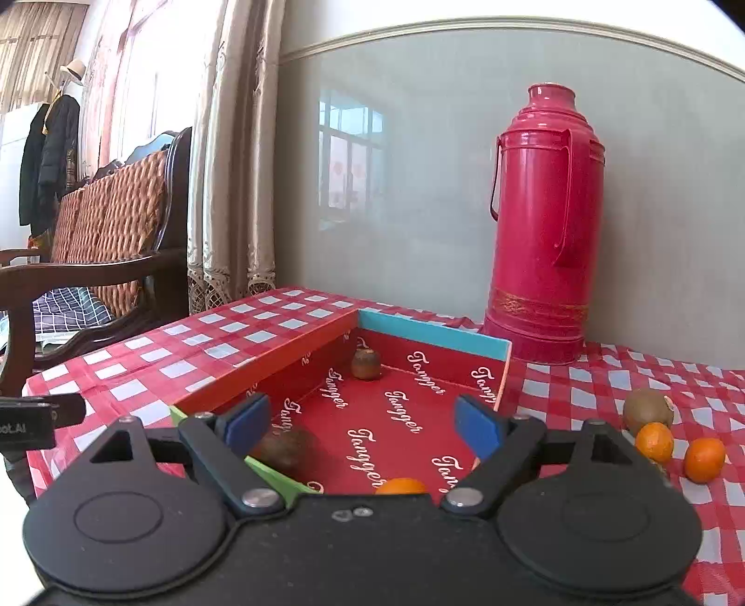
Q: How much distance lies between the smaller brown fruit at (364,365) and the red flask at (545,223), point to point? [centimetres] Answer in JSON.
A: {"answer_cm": 25.5}
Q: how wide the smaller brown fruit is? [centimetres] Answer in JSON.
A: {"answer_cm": 2.8}
